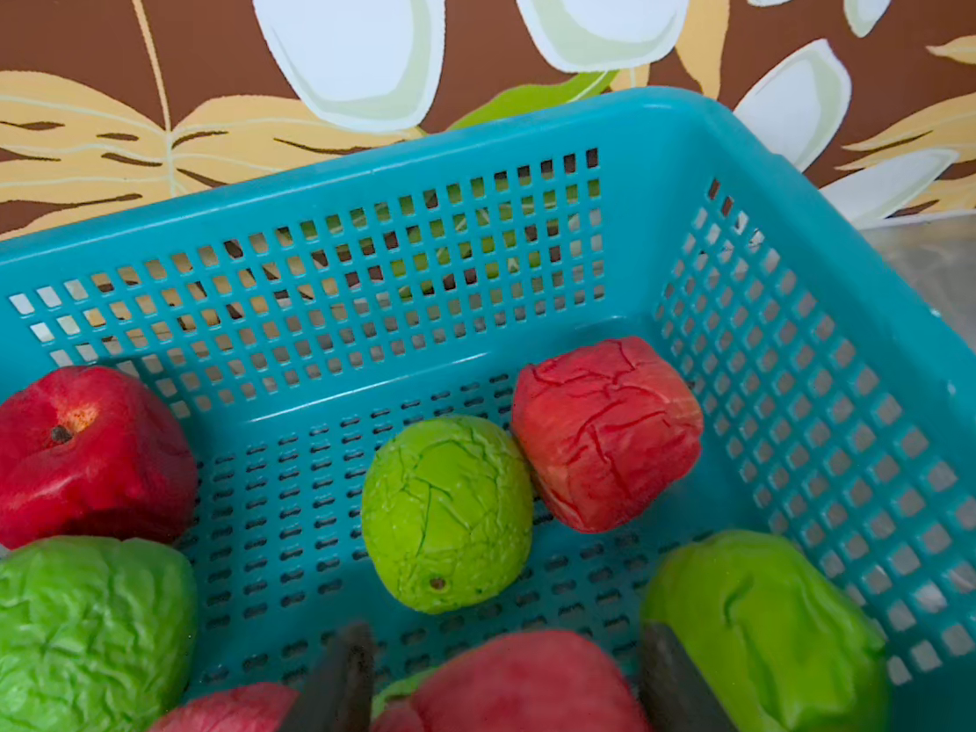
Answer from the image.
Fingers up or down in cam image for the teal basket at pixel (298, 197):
up
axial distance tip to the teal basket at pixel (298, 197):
167 millimeters
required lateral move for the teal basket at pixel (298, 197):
left
